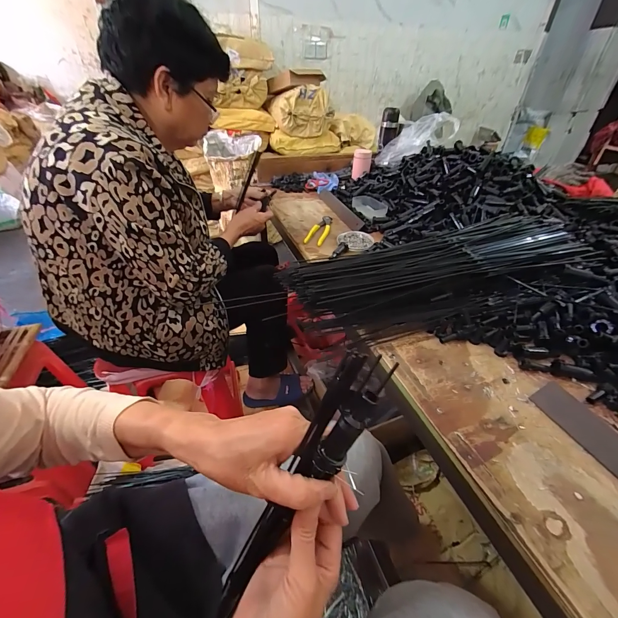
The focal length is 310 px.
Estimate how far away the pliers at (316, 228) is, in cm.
83.1
